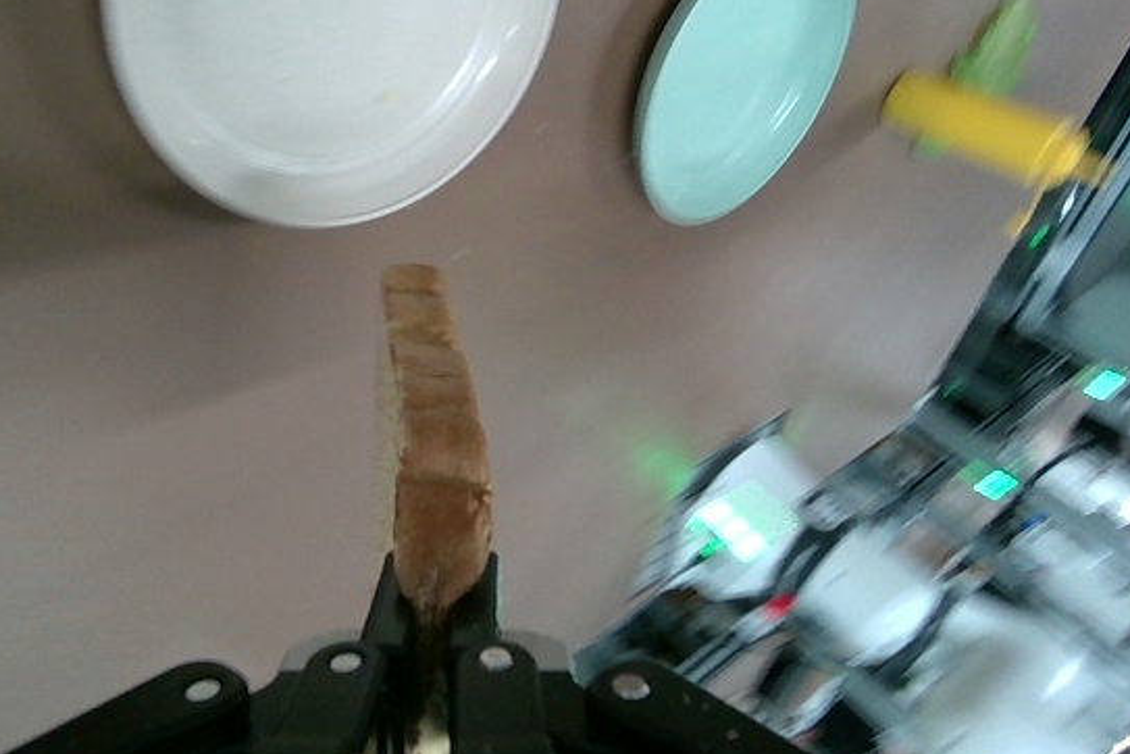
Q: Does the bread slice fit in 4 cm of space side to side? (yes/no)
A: Yes
